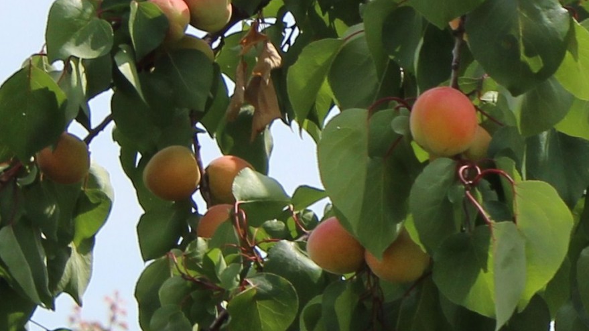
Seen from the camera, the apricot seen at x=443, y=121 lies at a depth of 1.2 metres.
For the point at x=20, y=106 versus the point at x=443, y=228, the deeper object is the point at x=20, y=106.
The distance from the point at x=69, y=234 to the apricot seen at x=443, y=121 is 0.7 metres.
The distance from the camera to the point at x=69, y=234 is 1.9 metres.
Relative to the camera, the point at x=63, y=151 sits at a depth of 1.7 metres.
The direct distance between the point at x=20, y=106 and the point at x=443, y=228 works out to 0.5 metres.
